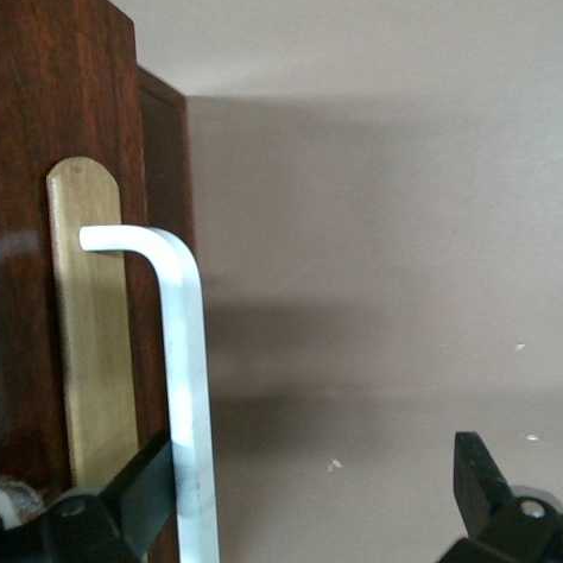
- viewer distance to the white handle: 13.6 cm
- the white handle sideways distance from gripper: left: 4.1 cm
- the white handle vertical offset from gripper line, end-effector frame: up: 7.0 cm
